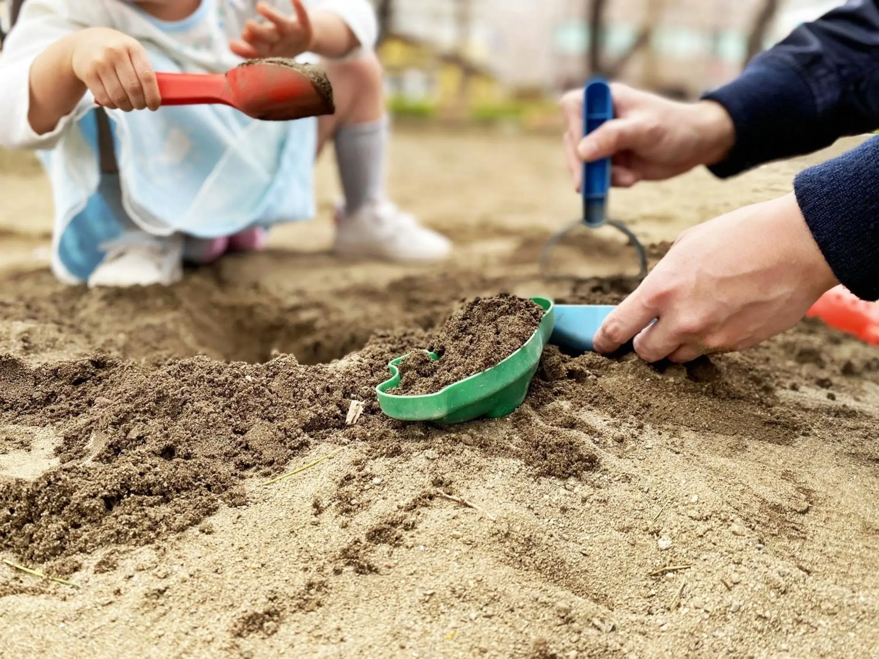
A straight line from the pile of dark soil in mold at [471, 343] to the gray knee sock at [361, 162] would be 59 cm long.
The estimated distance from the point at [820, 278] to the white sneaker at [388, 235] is 68 cm.
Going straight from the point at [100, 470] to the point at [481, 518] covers 24 cm.
